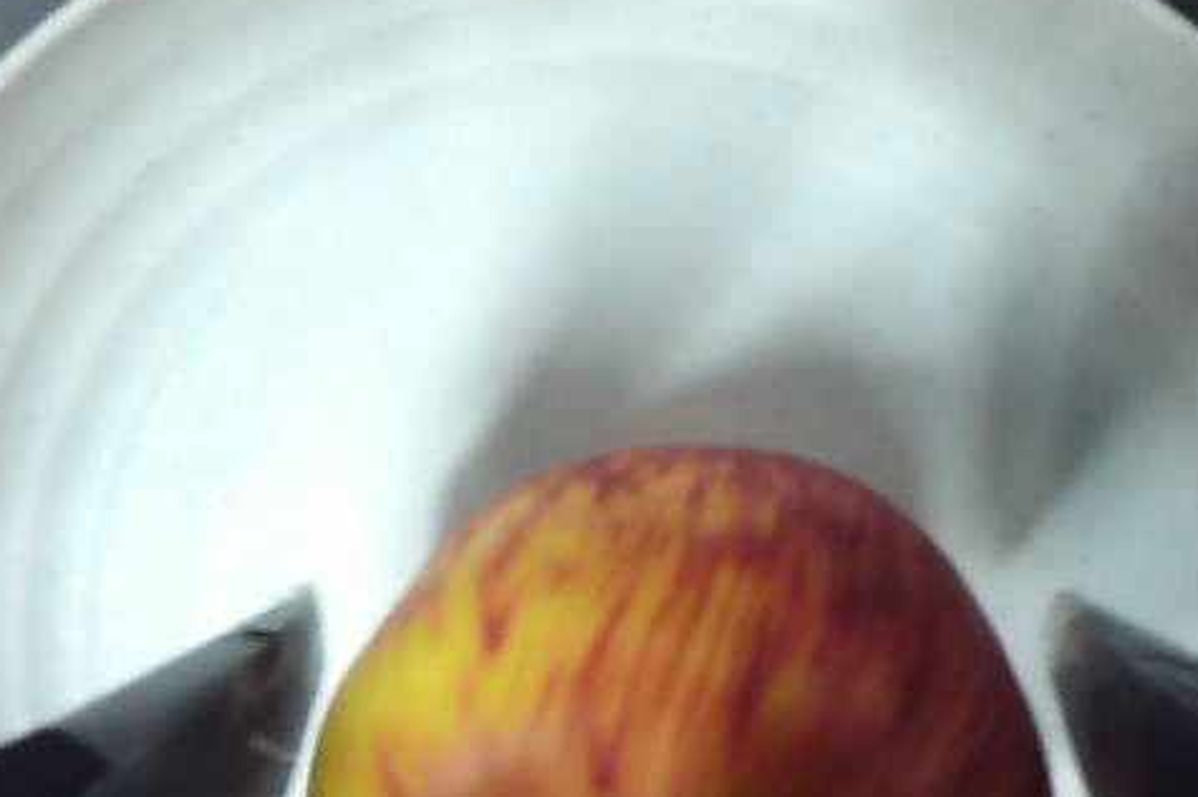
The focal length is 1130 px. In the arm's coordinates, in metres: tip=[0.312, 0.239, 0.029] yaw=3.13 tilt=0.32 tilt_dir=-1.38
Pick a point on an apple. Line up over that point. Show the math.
Apple: pixel (684, 735)
Where the gripper would land: (690, 625)
Gap right in the picture ≈ 0.002 m
Gap up in the picture ≈ 0.005 m, after correcting for the viewing angle (in raw pixels, the point is below the landing spot)
Picture right, in the arm's axes = (cos(yaw), sin(yaw)) = (cos(3.13), sin(3.13)) = (-1.000, 0.012)
Picture up, in the arm's axes = (-sin(yaw), cos(yaw)) = (-0.012, -1.000)
Move = gap right × picture right + gap up × picture up = 0.002 × (-1.000, 0.012) + 0.005 × (-0.012, -1.000) = (-0.002, -0.005) m
Goal = tip + move = (0.312, 0.239) + (-0.002, -0.005) = (0.310, 0.234) m
Distance to move = √((-0.002)² + (-0.005)²) = 0.005 m
Lined up already (within 0.02 m)? 0.005 < 0.02, so yes
